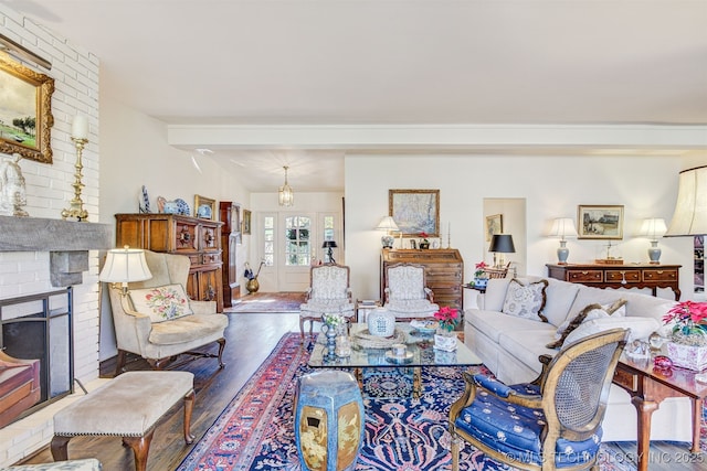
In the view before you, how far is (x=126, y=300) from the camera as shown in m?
3.03

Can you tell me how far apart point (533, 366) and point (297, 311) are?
4315mm

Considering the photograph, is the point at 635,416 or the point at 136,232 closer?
the point at 635,416

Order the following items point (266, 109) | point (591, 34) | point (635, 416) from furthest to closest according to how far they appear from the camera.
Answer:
point (266, 109)
point (591, 34)
point (635, 416)

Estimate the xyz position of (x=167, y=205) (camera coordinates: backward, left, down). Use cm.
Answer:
(-422, 232, -37)

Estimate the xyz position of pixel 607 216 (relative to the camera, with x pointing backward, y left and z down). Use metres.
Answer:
(-5.81, -4.36, -0.32)

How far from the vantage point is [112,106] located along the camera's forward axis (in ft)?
12.1

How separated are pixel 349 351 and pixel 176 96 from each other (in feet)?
10.6

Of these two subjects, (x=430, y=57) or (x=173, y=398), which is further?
(x=430, y=57)

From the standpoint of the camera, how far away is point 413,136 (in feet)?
15.1

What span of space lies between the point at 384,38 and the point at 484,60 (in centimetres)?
93

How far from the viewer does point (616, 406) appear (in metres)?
2.10

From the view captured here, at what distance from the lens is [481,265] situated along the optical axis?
4.96 meters

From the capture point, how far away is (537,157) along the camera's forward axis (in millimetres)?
5887

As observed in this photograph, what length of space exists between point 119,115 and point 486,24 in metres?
3.84

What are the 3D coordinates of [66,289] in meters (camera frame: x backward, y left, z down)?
(-2.49, 2.11, 0.40)

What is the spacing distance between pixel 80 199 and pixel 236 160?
12.9ft

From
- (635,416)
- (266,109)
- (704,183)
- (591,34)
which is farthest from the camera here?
(266,109)

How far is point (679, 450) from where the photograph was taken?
81.0 inches

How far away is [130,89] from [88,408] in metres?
3.15

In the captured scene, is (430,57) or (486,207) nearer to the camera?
(430,57)

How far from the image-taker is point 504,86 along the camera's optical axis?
3.39m

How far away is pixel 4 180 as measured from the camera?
6.47ft
